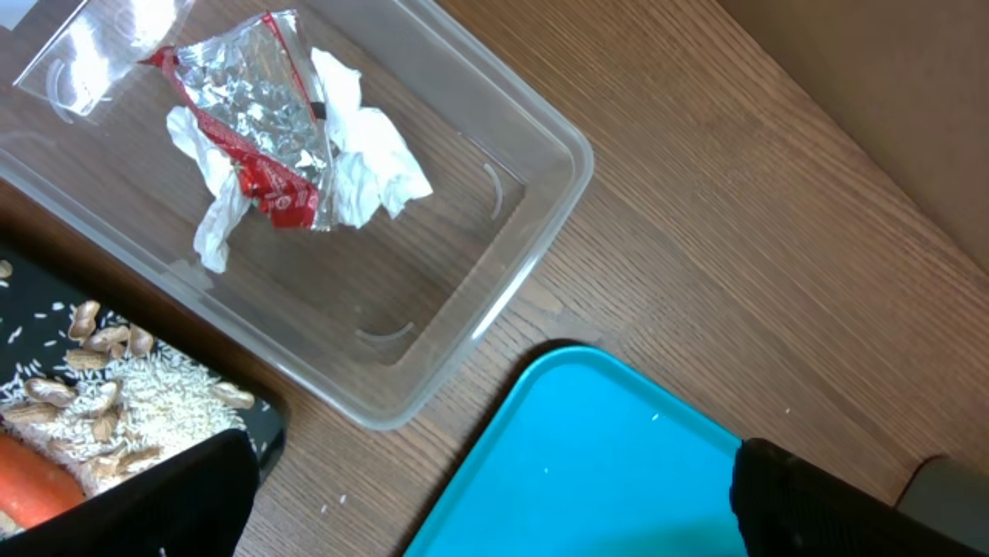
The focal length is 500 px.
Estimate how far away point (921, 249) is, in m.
0.413
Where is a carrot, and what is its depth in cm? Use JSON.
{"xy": [39, 488], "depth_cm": 28.4}
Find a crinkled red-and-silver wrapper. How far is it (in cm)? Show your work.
Position in the image: (241, 76)
Edges: (220, 36), (287, 227)
Span in pixels = sqrt((287 - 220)**2 + (227 - 36)**2) = 202 px
Actual span ~ 10.7 cm
Distance from the camera = focal length * actual span / span in pixels = 500 * 10.7 / 202 = 26.5 cm
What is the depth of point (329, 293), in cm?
33.6
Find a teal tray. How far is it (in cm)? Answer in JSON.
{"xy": [592, 477], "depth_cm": 36.5}
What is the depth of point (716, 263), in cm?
38.3
